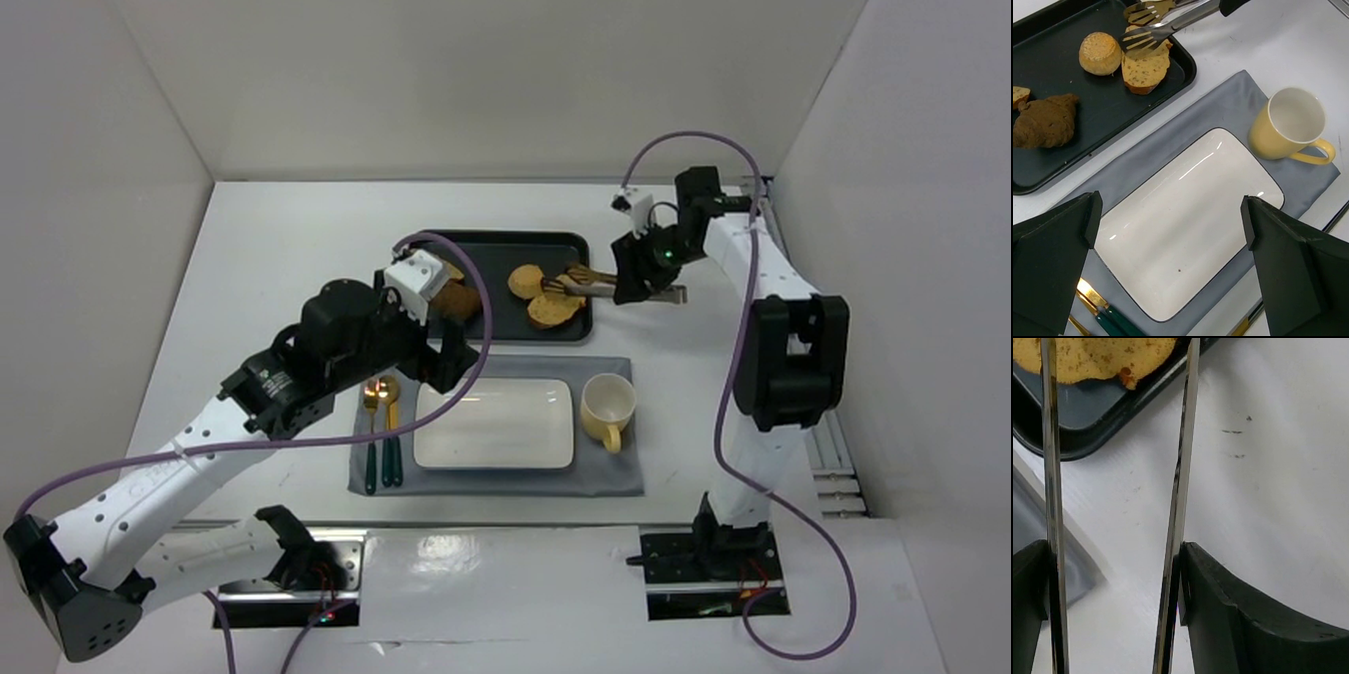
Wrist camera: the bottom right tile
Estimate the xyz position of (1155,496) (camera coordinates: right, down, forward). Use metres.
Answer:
(-0.016, -0.006, 0.246)

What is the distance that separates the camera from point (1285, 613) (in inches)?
3.36

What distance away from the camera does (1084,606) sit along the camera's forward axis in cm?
27.3

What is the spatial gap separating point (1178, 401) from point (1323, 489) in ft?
0.31

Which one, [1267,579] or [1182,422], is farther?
[1267,579]

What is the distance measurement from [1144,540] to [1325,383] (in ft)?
0.45

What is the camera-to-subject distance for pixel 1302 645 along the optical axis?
47 millimetres

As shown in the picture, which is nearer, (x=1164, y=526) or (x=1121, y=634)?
(x=1164, y=526)

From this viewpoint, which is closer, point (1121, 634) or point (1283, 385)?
point (1283, 385)

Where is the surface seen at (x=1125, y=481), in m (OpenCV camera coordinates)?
(-0.035, -0.016, 0.246)

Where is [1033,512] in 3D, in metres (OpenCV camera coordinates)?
(-0.095, 0.004, 0.246)

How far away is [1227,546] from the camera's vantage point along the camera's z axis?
24.7 cm

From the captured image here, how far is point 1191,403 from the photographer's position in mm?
225

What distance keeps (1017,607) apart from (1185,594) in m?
0.06

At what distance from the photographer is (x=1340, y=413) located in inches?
8.67

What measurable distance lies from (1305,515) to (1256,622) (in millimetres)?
170

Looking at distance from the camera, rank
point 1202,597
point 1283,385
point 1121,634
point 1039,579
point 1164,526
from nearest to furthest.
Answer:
point 1202,597, point 1039,579, point 1283,385, point 1164,526, point 1121,634

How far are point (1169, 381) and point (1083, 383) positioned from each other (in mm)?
59

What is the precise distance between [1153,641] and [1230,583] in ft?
0.62

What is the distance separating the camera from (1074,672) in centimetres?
28.9

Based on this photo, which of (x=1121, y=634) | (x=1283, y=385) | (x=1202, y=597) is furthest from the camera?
(x=1121, y=634)

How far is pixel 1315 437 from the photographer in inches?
8.86

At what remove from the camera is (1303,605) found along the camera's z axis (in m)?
0.25
